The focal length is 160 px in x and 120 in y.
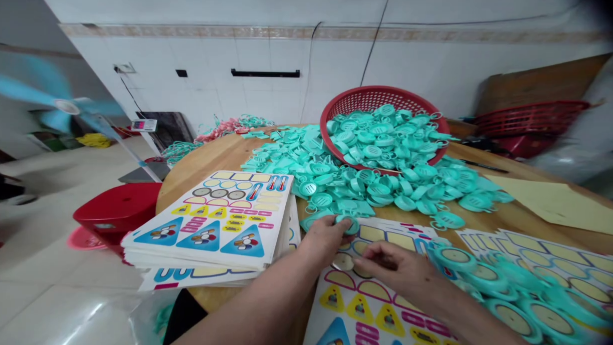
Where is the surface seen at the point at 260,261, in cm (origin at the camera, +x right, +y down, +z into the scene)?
(-6.2, 15.9, 19.8)

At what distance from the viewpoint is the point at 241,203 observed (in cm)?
29.5

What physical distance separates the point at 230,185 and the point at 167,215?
134 millimetres

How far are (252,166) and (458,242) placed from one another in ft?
1.816

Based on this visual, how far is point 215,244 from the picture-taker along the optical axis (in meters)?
0.209

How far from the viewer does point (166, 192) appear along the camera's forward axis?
36.8cm

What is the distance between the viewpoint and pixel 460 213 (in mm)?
417

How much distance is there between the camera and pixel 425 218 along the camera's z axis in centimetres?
38.0

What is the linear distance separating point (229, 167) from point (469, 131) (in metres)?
1.983

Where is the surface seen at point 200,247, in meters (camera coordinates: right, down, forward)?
(-0.152, 0.142, 0.203)

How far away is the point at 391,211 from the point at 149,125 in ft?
6.626

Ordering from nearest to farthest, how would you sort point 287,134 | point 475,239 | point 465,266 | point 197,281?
point 197,281 < point 465,266 < point 475,239 < point 287,134

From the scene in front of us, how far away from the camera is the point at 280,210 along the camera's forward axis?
11.30 inches

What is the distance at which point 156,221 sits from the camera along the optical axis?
233 mm

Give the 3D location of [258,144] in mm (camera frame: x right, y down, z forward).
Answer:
(-228, -170, 721)

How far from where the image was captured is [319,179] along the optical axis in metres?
0.394

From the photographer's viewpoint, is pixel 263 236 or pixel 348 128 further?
pixel 348 128

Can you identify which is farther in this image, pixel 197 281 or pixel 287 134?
pixel 287 134

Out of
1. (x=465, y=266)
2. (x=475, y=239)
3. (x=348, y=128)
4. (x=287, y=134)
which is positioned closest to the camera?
(x=465, y=266)

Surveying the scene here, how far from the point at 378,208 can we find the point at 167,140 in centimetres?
206.9

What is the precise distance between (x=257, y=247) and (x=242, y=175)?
9.49 inches

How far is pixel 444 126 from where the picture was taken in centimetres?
53.0

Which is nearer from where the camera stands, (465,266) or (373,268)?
(373,268)
